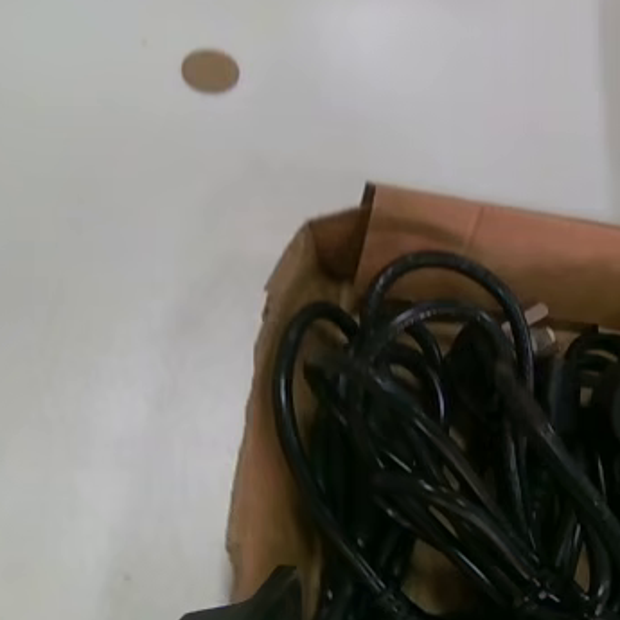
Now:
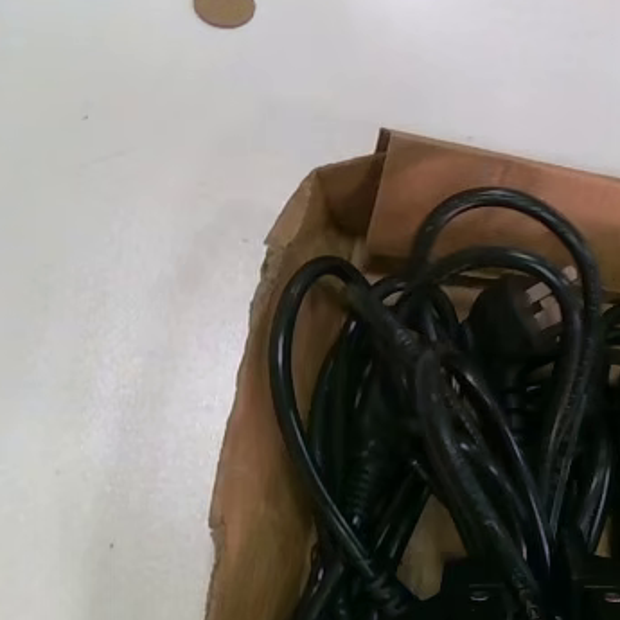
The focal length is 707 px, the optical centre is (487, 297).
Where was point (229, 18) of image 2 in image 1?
[215, 84]
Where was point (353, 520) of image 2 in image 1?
[357, 542]
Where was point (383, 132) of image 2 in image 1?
[369, 185]
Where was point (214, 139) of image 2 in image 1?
[207, 195]
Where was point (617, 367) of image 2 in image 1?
[587, 390]
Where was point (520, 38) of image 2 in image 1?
[483, 94]
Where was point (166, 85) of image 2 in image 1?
[159, 147]
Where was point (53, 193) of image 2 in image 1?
[57, 250]
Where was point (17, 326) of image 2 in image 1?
[28, 376]
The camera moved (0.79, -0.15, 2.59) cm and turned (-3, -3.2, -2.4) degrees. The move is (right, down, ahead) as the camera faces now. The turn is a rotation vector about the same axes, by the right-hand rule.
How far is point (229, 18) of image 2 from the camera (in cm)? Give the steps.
Same point in image 1: (215, 84)
Lens distortion: small
Corrected for the turn = (215, 84) rotated by (3, 3.2, 2.4) degrees = (265, 37)
Disparity in x = 265 - 229 = 36 px
Pixels from centre = 265 - 487 = -222 px
Depth = (focal length * move right - pixels from centre * move ahead) / disparity = (707 * 0.79 - (-222) * 2.59) / 36 = (558.53 - (-574.98)) / 36 = 1133.51 / 36 = 31.5 cm
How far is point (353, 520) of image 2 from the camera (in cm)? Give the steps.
Same point in image 1: (357, 542)
Lens distortion: small
Corrected for the turn = (357, 542) rotated by (3, 3.2, 2.4) degrees = (390, 495)
Disparity in x = 390 - 353 = 37 px
Pixels from centre = 390 - 487 = -97 px
Depth = (focal length * move right - pixels from centre * move ahead) / disparity = (707 * 0.79 - (-97) * 2.59) / 37 = (558.53 - (-251.23)) / 37 = 809.76 / 37 = 21.9 cm
